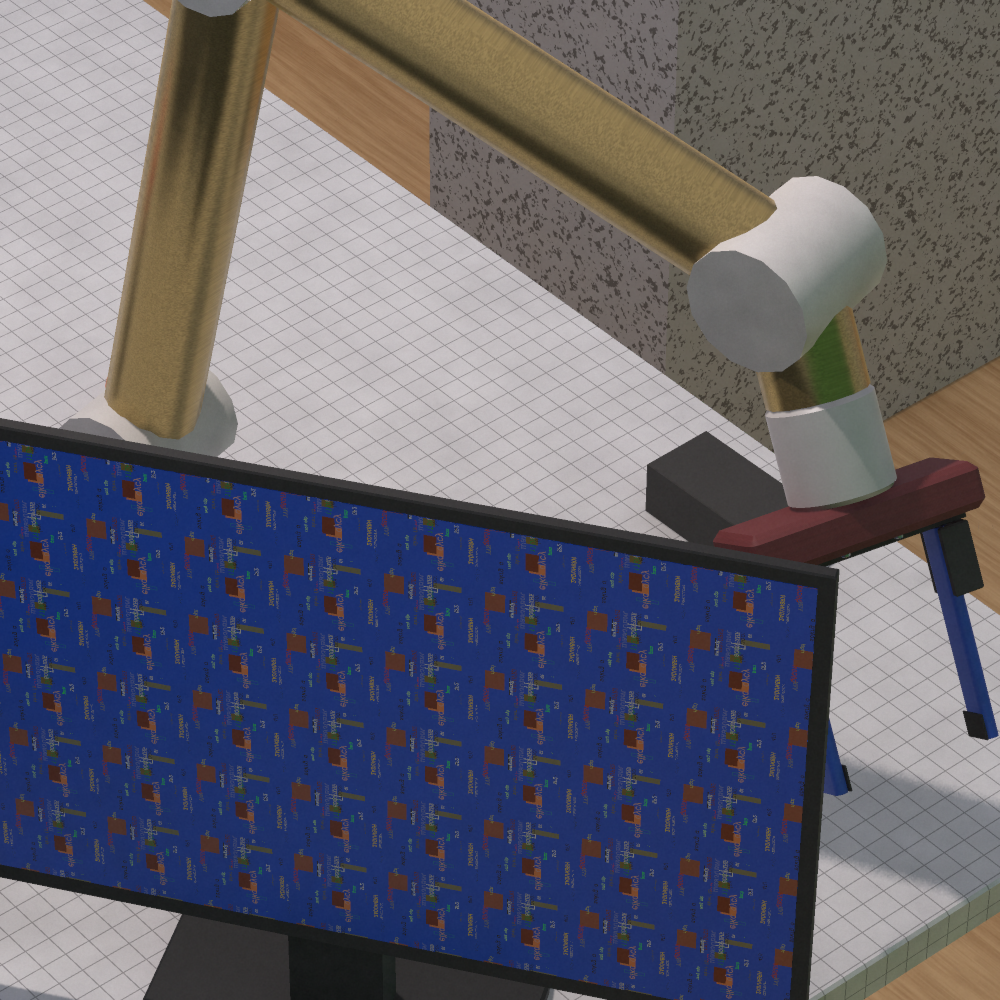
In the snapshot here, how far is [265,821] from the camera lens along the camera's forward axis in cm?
242.6

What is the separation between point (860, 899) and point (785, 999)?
0.215 m

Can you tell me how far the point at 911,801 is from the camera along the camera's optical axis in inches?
105.24

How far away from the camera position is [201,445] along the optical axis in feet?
8.954

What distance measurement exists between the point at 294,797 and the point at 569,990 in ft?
0.618

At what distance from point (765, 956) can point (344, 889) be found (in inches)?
9.29

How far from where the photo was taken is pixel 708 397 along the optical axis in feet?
13.292

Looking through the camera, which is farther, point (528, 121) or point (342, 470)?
point (342, 470)

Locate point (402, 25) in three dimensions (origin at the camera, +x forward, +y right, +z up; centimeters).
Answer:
(241.5, -5.3, 25.7)

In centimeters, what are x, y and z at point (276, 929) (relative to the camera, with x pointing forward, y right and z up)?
(247.9, -12.4, -23.9)

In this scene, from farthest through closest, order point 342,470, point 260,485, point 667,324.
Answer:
point 667,324, point 342,470, point 260,485

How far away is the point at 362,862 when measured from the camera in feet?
7.960

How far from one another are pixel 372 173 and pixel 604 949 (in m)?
0.893

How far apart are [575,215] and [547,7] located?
0.205 meters

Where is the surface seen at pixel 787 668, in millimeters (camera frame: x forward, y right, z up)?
(2254, 145, -85)

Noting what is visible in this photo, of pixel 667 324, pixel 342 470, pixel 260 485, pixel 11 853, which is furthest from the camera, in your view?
pixel 667 324

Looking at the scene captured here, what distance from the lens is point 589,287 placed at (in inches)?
158.50

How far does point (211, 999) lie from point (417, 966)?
0.392ft

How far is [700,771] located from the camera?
2.315 metres

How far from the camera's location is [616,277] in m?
3.984

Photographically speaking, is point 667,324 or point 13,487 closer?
point 13,487

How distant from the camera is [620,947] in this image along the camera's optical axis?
7.920 ft
